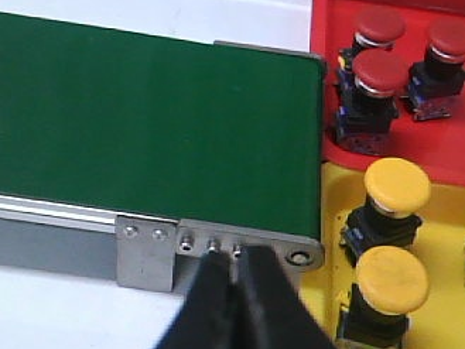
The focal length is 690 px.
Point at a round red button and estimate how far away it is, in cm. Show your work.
Location: (380, 69)
Edge pixels: (362, 52), (399, 89)
Apparent size = √((399 − 362)² + (89 − 52)²) = 52 px
Physical size ≈ 3.6 cm
Depth = focal length × physical size ÷ apparent size = 690 × 3.6 ÷ 52 = 47.8 cm
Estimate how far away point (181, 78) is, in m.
0.448
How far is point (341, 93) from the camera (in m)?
0.511
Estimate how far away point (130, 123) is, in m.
0.417
